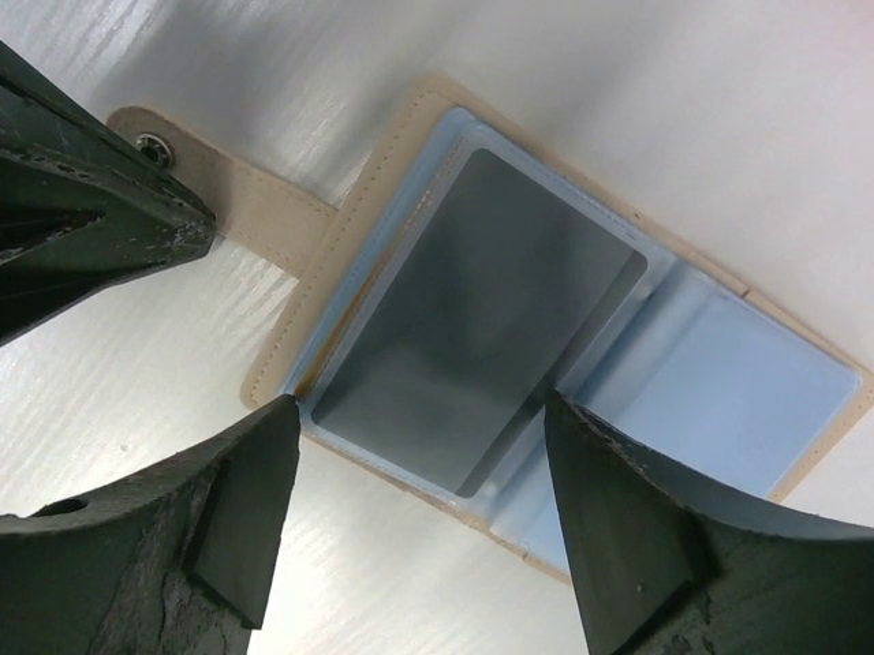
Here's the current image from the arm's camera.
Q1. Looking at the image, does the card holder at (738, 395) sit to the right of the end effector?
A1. yes

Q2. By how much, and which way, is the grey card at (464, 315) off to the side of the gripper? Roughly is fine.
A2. right by 1 cm

